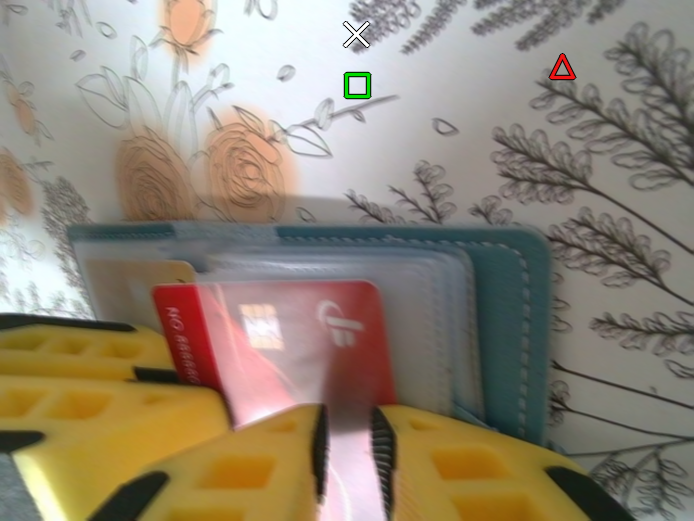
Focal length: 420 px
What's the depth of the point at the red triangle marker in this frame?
60 millimeters
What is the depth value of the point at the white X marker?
76 millimeters
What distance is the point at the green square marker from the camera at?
79 millimeters
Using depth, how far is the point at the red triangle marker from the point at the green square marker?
35 millimeters
